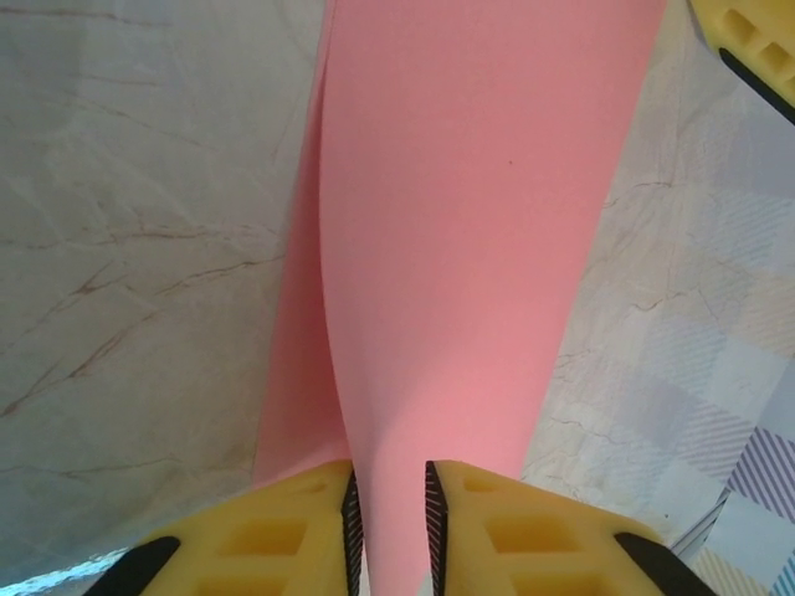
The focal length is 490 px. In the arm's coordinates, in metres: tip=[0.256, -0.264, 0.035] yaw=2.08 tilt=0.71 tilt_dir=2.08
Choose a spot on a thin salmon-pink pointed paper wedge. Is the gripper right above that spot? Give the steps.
Thin salmon-pink pointed paper wedge: at (476, 114)
Going straight down, the gripper lands at: (340, 436)
Error right in the image ~ 0.036 m
Error up in the image ~ 0.062 m
Image right, in the arm's axes = (cos(yaw), sin(yaw)) = (cos(2.08), sin(2.08)) = (-0.487, 0.873)
Image up, in the arm's axes = (-sin(yaw), cos(yaw)) = (-0.873, -0.487)
Move = error right * image right + error up * image up = 0.036 * (-0.487, 0.873) + 0.062 * (-0.873, -0.487) = (-0.072, 0.001) m
Goal = tip + move = (0.256, -0.264) + (-0.072, 0.001) = (0.184, -0.263) m
Length of the move = sqrt((-0.072)**2 + 0.001**2) = 0.072 m
Lined up (within 0.02 m)? 0.072 >= 0.02, so no
